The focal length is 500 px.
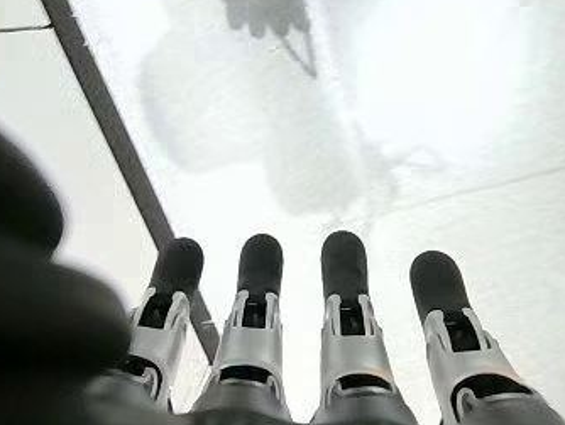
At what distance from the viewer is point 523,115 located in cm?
49.4

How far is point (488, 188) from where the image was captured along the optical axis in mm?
521

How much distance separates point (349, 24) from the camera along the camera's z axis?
0.484 metres

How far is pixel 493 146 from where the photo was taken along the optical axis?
507 millimetres

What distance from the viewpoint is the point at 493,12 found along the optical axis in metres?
0.466

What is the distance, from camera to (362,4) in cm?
47.7

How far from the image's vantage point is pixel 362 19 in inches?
18.95
